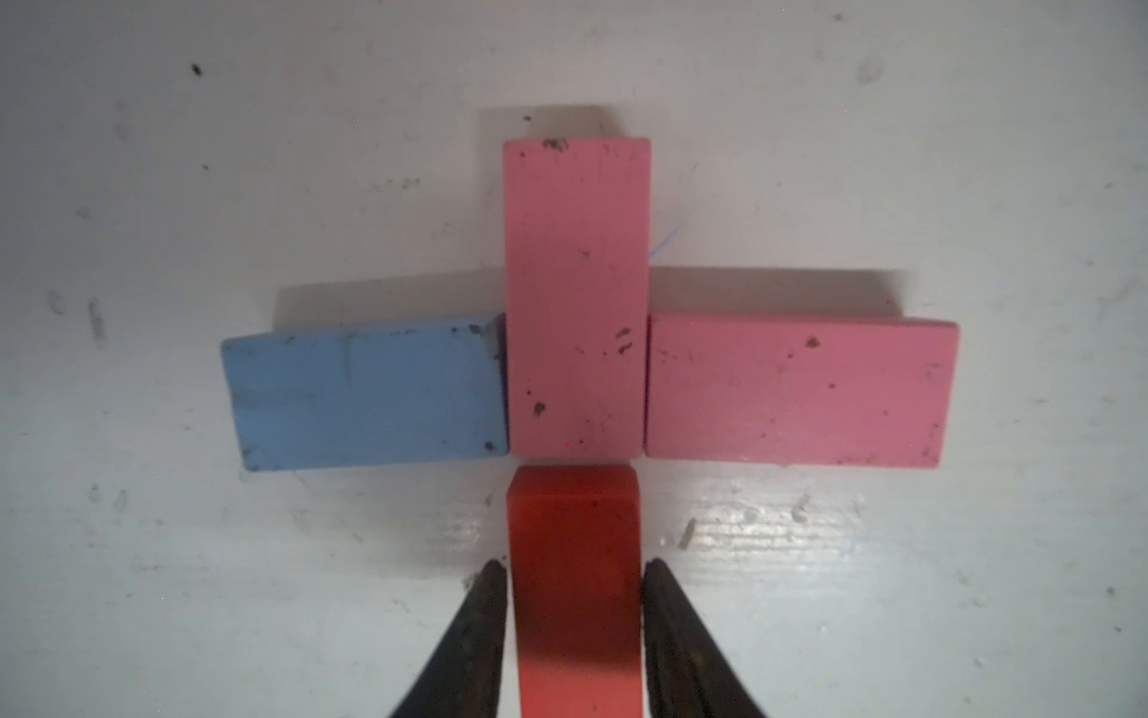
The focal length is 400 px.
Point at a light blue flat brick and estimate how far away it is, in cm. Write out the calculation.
Location: (366, 394)
Edges: (232, 406), (505, 385)
Size in pixels = √((505 − 232)² + (406 − 385)²) = 274 px
Physical size ≈ 5.9 cm
Distance from the camera = focal length × physical size ÷ size in pixels = 400 × 5.9 ÷ 274 = 8.6 cm
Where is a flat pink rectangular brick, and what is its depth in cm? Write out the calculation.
Location: (574, 293)
Edges: (506, 300), (649, 300)
Size in pixels = 649 − 506 = 143 px
Physical size ≈ 2.8 cm
Distance from the camera = focal length × physical size ÷ size in pixels = 400 × 2.8 ÷ 143 = 7.8 cm
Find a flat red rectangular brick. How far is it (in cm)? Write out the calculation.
Location: (574, 517)
Edges: (514, 593), (640, 591)
Size in pixels = √((640 − 514)² + (593 − 591)²) = 126 px
Physical size ≈ 2.7 cm
Distance from the camera = focal length × physical size ÷ size in pixels = 400 × 2.7 ÷ 126 = 8.6 cm
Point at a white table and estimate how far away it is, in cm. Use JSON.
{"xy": [869, 590], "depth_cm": 10.2}
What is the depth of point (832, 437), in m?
0.083
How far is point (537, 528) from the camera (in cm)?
8.6
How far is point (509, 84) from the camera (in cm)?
8.6
